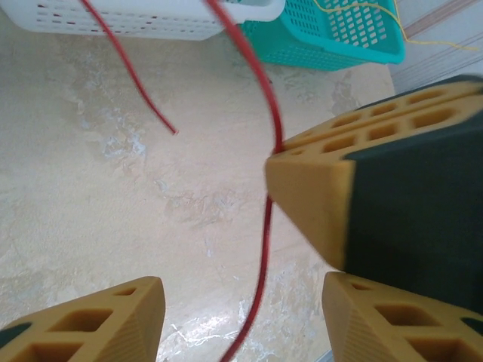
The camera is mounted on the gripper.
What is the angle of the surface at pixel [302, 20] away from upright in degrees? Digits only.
89
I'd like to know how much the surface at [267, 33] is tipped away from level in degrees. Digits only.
68
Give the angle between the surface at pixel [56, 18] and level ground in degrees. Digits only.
72
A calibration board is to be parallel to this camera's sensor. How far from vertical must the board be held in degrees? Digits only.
54
